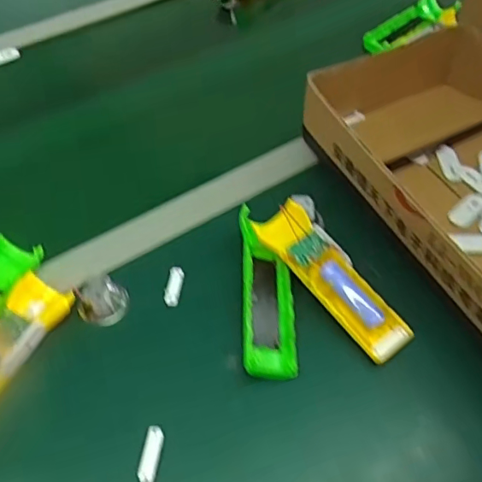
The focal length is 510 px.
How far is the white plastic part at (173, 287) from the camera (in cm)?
47.4
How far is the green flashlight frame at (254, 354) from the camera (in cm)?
44.7
